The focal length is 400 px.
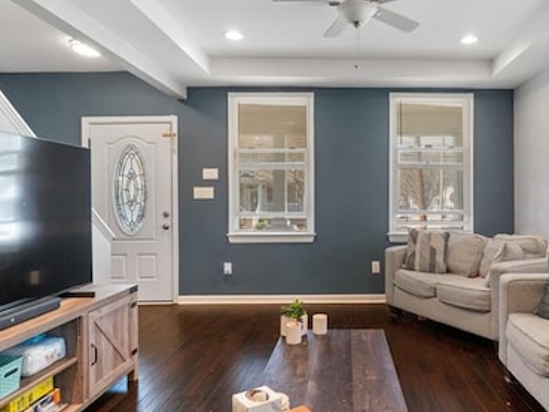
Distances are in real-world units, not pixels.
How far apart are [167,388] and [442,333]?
224 cm

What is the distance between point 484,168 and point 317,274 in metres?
2.30

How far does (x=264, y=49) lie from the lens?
13.1ft

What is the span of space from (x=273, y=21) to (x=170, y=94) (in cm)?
178

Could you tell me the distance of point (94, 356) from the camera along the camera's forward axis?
2528 mm

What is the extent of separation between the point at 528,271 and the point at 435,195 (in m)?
1.78

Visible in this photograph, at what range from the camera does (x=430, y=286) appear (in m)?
3.45

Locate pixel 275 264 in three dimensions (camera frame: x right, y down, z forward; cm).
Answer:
(6, 66, 471)

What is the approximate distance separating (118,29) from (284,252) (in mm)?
2668

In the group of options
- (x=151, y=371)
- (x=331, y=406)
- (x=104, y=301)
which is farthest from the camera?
(x=151, y=371)

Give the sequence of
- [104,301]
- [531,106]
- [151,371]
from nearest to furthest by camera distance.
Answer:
1. [104,301]
2. [151,371]
3. [531,106]

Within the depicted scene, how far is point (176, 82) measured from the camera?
4.53 meters

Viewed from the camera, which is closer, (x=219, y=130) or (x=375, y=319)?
(x=375, y=319)

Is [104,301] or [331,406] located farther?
[104,301]

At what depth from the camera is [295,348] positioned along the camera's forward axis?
2222 millimetres

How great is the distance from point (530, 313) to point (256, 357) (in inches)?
78.6

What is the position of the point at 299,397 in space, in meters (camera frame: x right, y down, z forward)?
(0.12, 0.78, 1.68)

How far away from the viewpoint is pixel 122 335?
281 centimetres

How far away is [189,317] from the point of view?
4360mm

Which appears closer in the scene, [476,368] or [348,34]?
[476,368]

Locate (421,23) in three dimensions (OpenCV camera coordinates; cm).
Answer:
(121, -150, 308)

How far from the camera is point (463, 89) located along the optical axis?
14.2ft

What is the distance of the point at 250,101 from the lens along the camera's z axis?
4742 mm
